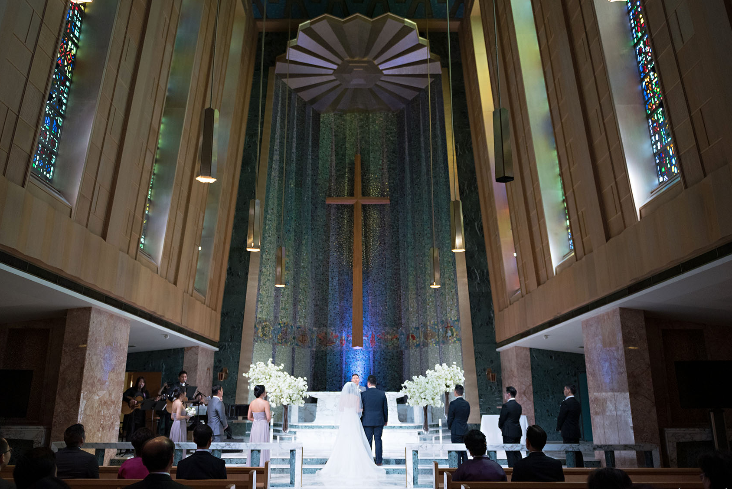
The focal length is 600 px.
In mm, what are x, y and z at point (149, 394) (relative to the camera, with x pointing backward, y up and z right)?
(-11878, -2991, -4320)

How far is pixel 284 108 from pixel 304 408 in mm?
7551

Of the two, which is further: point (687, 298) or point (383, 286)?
point (383, 286)

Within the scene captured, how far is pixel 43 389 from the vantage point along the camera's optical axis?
847 cm

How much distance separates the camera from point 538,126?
9.58 m

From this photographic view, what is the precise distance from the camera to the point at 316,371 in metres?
16.0

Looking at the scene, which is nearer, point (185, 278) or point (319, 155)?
point (185, 278)

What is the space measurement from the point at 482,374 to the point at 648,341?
221 inches

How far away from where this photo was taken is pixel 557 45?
8.02 meters

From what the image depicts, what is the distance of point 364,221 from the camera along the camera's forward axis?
17078 millimetres

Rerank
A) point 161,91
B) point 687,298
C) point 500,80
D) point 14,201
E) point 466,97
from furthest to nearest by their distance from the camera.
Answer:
point 466,97, point 500,80, point 161,91, point 687,298, point 14,201

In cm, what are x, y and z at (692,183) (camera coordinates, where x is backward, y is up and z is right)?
(-556, 56, 301)

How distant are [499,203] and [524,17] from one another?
366 cm

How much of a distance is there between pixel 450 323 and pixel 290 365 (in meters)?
4.10

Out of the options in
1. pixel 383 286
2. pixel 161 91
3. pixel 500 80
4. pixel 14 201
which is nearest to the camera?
pixel 14 201

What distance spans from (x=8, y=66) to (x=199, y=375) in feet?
28.3

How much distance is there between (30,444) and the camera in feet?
25.7

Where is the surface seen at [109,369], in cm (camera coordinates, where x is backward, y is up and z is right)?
(-811, -171, -350)

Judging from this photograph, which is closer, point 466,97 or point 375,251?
point 466,97

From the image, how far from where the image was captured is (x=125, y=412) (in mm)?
15170

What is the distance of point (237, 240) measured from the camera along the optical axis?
44.6 feet

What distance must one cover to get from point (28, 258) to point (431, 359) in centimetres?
1043

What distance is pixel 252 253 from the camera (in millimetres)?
13547
